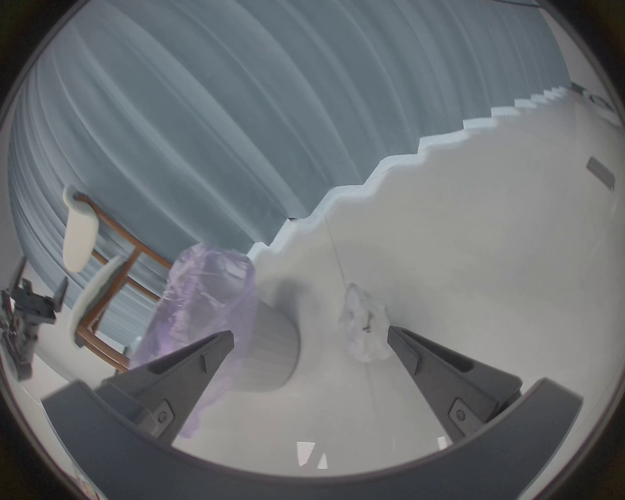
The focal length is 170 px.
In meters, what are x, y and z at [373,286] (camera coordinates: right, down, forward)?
(0.121, 0.068, 0.309)

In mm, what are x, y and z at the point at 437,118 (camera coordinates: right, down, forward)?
(410, -430, 372)

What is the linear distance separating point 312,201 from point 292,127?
24.4 centimetres

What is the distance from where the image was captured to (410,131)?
0.39 meters

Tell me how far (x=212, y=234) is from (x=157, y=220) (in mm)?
265

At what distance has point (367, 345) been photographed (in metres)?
0.20

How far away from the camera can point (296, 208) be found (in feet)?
1.75

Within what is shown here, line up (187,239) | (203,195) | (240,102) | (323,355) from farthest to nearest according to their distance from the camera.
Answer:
(187,239) > (203,195) > (240,102) > (323,355)

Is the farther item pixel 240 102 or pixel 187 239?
pixel 187 239

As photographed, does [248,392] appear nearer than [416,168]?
Yes

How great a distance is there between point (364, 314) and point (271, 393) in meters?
0.27

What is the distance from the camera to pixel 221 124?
353 millimetres

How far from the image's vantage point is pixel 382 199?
448 millimetres

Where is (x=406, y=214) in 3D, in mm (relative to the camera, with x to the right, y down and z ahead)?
(228, -89, 365)

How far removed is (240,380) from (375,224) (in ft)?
1.41

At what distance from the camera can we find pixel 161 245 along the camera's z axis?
1.808ft

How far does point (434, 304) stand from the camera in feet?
0.73

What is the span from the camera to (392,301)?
27.1 cm

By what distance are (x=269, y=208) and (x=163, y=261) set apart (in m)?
0.48

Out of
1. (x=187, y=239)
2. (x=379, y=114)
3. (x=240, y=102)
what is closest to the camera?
(x=240, y=102)

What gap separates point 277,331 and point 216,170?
0.48 meters

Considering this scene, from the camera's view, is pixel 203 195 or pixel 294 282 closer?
pixel 294 282

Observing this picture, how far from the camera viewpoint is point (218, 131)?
38.7 centimetres
